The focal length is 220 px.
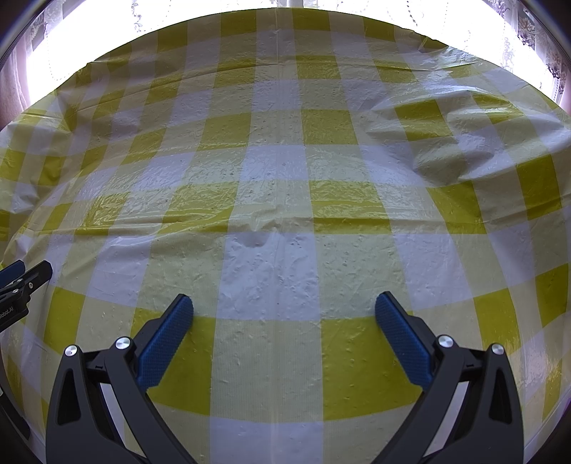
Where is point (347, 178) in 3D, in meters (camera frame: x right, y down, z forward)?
(0.052, -0.048, 0.176)

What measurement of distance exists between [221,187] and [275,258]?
0.264ft

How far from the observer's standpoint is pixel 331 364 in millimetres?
96

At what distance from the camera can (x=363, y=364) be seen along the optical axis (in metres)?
0.094

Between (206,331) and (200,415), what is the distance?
4.9 cm

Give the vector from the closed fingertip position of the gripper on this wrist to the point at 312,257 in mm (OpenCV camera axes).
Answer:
(16, -24, 4)

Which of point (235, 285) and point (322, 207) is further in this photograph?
point (322, 207)

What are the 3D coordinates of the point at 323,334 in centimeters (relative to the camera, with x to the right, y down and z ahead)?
(2.0, 5.1, 10.6)

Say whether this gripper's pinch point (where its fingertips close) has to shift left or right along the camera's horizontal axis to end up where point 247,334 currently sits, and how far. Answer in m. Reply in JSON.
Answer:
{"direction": "left", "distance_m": 0.021}

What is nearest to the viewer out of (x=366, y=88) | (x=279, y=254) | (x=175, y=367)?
(x=175, y=367)

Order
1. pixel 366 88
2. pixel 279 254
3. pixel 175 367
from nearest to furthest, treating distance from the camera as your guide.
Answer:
pixel 175 367 → pixel 279 254 → pixel 366 88

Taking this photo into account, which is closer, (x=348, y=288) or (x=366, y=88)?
(x=348, y=288)

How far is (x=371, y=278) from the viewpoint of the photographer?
0.124m

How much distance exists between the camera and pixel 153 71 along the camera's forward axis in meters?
0.234

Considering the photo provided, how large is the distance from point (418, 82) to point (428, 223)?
21.7cm

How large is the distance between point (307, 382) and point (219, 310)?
61 millimetres

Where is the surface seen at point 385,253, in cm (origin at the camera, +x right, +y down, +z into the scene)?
(6.6, 1.1, 13.3)

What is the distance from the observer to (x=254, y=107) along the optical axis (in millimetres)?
226

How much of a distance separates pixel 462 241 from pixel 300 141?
17.9 centimetres

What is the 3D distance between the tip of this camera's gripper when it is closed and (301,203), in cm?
6.8

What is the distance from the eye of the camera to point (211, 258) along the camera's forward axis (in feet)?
0.434

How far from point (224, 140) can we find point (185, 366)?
0.689 ft

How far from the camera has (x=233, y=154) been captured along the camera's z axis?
20.1 cm

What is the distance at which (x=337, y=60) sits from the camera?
22.9 centimetres

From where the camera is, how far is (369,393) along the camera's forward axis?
0.085 meters

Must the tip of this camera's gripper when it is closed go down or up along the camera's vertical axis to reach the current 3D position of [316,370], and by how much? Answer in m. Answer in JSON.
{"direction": "down", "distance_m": 0.030}
